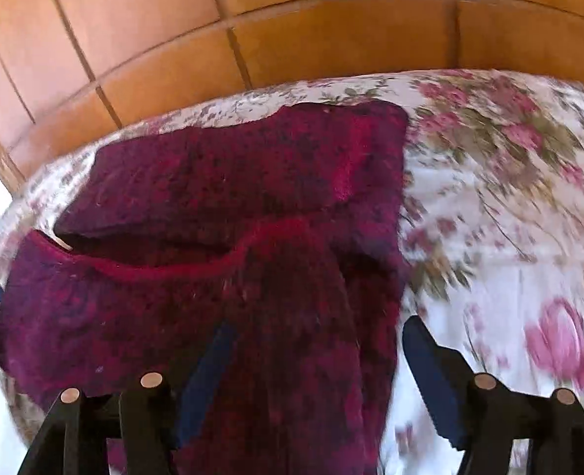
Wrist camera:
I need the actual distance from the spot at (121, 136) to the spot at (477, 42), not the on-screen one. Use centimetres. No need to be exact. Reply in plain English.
Approximately 71 centimetres.
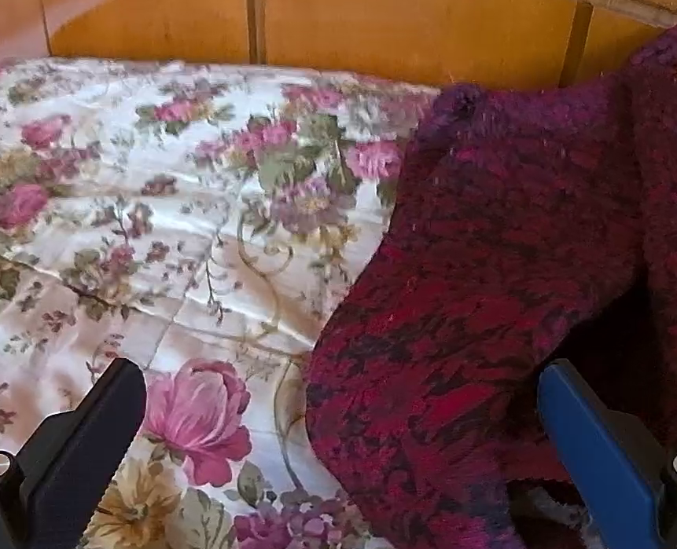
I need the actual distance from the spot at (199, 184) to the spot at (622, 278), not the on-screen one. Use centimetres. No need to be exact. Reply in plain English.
Approximately 29 centimetres.
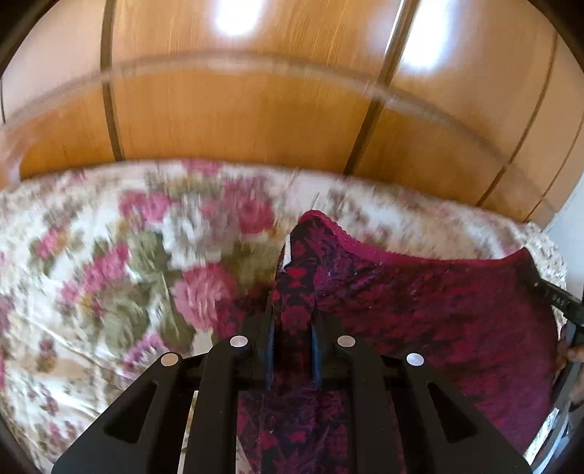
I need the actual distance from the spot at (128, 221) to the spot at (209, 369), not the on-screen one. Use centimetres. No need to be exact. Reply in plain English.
Approximately 19 centimetres.
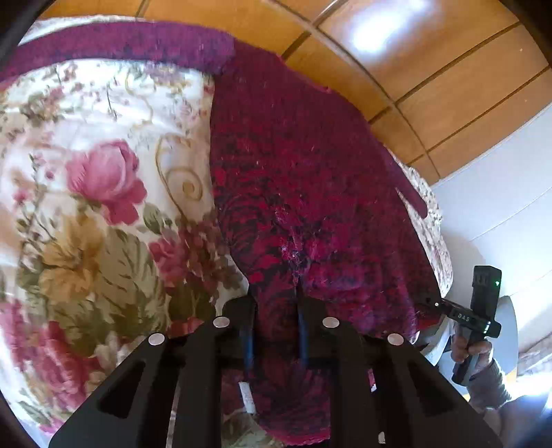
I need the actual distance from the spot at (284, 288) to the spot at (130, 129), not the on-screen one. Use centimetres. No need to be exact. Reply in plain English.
Approximately 17 centimetres.
